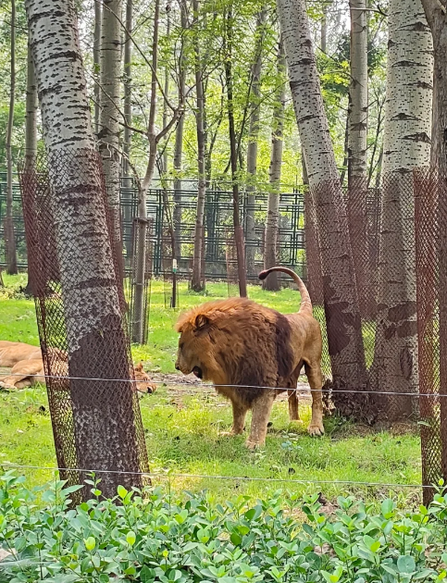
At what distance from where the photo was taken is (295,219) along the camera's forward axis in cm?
2809

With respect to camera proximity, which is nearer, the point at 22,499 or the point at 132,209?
the point at 22,499

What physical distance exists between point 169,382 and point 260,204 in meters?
22.5

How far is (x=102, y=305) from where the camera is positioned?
14.5 ft

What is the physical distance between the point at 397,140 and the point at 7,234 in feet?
54.4

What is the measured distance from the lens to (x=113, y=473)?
440cm

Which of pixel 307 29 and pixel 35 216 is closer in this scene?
pixel 35 216

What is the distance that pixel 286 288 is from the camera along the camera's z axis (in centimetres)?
2522

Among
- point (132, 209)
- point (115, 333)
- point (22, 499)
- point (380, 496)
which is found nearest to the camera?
point (22, 499)

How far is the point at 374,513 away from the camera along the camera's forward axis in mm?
3217

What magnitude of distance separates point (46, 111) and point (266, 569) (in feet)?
9.79

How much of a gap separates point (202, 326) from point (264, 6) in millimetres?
9672

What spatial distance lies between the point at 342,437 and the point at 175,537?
15.4 ft

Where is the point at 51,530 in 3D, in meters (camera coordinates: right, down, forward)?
(-0.63, 0.88, 2.78)

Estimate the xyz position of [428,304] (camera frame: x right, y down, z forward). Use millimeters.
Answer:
(1250, 81, 4577)

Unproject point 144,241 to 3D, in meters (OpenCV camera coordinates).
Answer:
(-1.24, -0.79, 11.77)

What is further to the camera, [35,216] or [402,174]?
[402,174]

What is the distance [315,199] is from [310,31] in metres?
1.72

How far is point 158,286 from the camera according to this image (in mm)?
22787

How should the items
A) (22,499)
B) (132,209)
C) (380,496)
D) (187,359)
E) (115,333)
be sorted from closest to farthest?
1. (22,499)
2. (115,333)
3. (380,496)
4. (187,359)
5. (132,209)

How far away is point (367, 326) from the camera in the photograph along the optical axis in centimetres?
865

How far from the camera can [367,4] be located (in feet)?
58.4

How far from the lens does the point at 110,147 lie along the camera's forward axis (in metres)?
10.8
